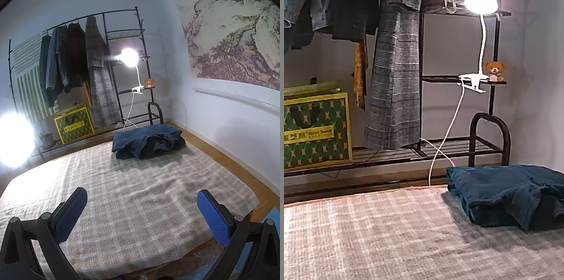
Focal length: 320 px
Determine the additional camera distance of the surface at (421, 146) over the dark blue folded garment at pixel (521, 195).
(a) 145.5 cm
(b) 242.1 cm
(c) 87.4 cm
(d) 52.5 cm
(c)
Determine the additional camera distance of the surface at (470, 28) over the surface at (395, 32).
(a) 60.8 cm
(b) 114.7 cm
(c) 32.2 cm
(a)
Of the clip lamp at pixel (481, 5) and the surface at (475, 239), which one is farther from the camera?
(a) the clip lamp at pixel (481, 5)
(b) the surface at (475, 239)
(a)
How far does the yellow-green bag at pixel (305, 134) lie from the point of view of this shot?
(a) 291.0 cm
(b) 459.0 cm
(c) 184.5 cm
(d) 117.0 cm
(d)
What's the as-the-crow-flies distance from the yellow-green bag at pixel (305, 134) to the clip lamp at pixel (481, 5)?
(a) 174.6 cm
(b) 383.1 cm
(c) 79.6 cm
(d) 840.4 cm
(c)
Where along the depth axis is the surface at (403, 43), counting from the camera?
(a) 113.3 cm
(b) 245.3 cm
(a)
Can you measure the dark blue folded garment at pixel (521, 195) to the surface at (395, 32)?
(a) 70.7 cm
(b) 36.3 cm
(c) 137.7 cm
(a)
